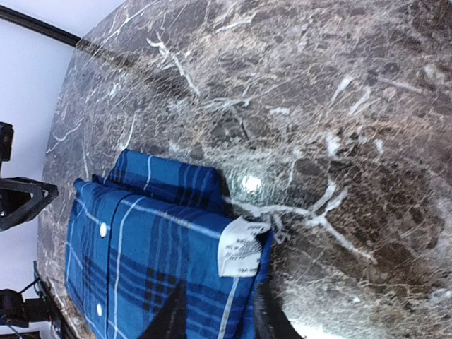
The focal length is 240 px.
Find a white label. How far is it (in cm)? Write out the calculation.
Pixel: (240, 247)
Edge pixels: (218, 242), (261, 255)
Apparent size = √((261 − 218)² + (255 − 242)²) = 45 px
Physical size ≈ 2.6 cm
Depth = focal length × physical size / apparent size = 240 × 2.6 / 45 = 13.9 cm
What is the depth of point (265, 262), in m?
0.14
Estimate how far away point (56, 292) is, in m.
0.42
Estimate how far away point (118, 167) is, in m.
0.26
